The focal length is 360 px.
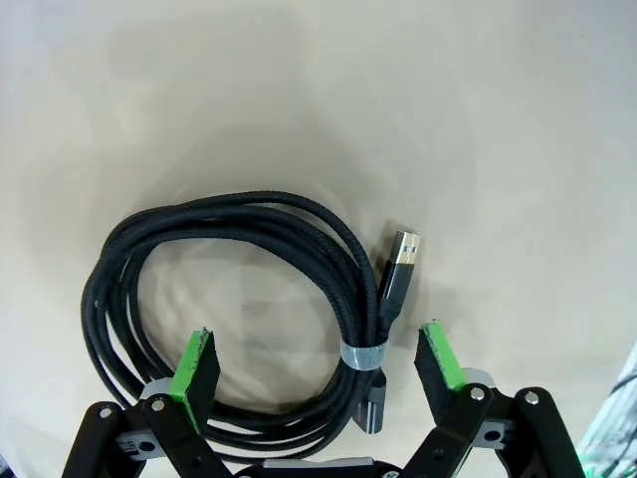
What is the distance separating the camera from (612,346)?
15.0cm

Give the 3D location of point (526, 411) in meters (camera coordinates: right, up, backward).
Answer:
(0.059, -0.047, -0.083)

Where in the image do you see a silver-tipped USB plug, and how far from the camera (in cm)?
(401,250), 13.4 cm

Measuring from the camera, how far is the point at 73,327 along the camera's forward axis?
173 millimetres

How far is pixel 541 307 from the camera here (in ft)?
0.477

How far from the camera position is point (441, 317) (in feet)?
0.494

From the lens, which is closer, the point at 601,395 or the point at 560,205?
the point at 560,205

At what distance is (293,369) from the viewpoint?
166 millimetres

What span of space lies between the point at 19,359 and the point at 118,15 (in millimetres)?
242

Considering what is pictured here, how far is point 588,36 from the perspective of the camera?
104mm

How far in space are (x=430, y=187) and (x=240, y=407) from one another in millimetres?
145

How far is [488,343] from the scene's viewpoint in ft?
0.503

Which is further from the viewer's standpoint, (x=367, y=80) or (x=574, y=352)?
(x=574, y=352)

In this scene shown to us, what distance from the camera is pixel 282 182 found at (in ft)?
0.451

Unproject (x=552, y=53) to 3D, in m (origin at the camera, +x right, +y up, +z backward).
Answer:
(0.096, 0.078, -0.110)

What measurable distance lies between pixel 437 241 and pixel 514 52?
0.084 metres

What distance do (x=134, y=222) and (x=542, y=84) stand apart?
0.177m

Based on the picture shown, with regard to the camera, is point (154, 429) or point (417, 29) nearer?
point (154, 429)

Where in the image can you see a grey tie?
[363,356]
